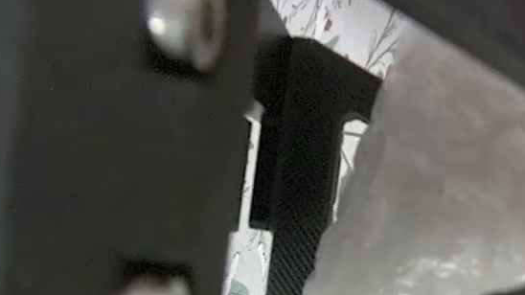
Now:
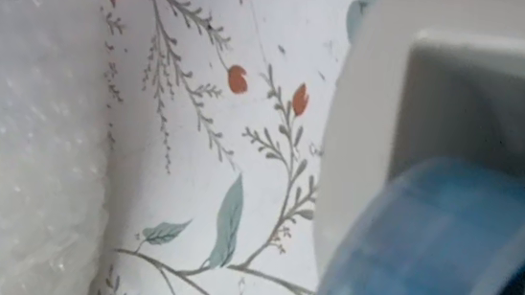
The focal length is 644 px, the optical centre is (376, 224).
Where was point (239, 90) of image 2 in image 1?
out of view
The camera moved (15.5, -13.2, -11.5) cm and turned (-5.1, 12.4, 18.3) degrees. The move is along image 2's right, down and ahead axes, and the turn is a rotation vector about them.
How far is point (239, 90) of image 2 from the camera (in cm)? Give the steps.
Same point in image 1: out of view, so can't triangulate
Depth by eye ≈ 18.6 cm
